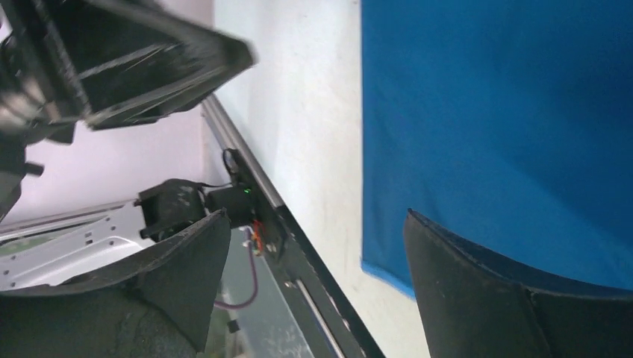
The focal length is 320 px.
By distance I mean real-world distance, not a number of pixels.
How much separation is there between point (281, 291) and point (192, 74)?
387 mm

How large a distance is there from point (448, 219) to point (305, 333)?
0.305 metres

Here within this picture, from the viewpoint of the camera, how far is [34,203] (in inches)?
25.55

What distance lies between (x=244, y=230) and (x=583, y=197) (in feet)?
1.726

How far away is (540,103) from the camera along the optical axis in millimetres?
142

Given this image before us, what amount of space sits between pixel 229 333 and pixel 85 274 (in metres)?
0.894

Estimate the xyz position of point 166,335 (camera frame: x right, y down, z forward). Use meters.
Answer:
(-0.042, 0.043, 0.087)

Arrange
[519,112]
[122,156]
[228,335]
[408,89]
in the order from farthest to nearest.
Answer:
1. [228,335]
2. [122,156]
3. [408,89]
4. [519,112]

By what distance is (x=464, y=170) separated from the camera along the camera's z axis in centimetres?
18.2

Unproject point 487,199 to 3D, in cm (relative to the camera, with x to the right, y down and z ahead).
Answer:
(9.1, 1.1, 17.3)

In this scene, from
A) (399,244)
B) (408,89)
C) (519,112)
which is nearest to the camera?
(519,112)

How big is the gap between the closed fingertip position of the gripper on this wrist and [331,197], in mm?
166

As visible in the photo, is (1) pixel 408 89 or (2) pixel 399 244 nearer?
(1) pixel 408 89

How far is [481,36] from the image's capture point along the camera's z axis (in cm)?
15.8

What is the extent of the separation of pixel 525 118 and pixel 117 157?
29.19 inches

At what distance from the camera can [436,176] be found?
20.0 centimetres

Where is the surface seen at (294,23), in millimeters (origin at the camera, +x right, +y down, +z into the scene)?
(-24, -152, 313)

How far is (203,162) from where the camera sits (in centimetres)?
79.5

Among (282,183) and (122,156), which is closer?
(282,183)

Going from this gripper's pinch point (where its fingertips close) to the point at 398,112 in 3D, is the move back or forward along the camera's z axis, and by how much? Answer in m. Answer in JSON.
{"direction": "forward", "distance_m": 0.066}

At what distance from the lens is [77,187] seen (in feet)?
2.205

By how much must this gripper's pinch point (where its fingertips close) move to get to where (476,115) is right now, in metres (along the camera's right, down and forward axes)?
(0.084, -0.051, 0.019)

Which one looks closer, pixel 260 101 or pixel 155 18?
pixel 155 18

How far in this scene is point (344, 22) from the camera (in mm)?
249

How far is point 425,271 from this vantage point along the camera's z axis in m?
0.120

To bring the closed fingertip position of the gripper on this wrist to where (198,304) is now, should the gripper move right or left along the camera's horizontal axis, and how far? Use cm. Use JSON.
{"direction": "left", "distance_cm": 4.0}

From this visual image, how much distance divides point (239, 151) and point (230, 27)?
0.605 ft
